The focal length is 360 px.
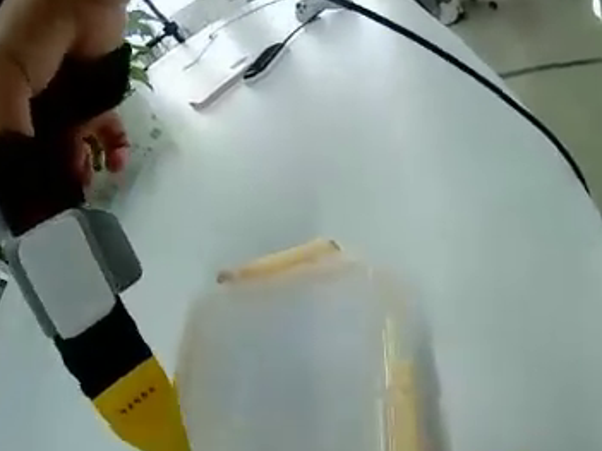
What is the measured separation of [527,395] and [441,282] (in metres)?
0.084

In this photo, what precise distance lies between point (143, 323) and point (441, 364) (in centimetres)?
27.2

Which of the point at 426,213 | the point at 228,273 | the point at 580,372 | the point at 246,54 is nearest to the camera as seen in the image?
the point at 580,372

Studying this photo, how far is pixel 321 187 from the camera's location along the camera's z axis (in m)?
0.308

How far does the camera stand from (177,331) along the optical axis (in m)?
0.284

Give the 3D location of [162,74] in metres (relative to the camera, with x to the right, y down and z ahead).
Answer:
(-0.530, -0.597, 1.238)

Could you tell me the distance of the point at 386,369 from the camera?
18.2 cm

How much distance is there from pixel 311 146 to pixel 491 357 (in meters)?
0.261

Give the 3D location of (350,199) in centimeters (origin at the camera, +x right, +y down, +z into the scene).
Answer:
(3.8, -2.0, 28.1)

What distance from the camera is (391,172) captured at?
0.280 metres

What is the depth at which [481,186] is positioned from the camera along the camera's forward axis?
0.758 ft

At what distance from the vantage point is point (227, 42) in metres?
1.000

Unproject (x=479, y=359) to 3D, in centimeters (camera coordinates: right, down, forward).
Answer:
(9.2, 6.6, 16.1)

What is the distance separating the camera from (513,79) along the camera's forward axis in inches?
61.40

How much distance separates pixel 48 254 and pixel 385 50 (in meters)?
0.473

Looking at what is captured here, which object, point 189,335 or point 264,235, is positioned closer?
point 189,335

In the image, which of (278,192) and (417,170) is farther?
(278,192)

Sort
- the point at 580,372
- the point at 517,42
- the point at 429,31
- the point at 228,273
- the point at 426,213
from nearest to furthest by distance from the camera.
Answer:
the point at 580,372 < the point at 426,213 < the point at 228,273 < the point at 429,31 < the point at 517,42

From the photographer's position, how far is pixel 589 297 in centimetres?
14.9

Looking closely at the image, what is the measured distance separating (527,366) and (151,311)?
1.023ft

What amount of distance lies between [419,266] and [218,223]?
206 mm

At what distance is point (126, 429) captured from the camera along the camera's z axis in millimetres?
88

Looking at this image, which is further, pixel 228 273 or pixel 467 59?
pixel 467 59
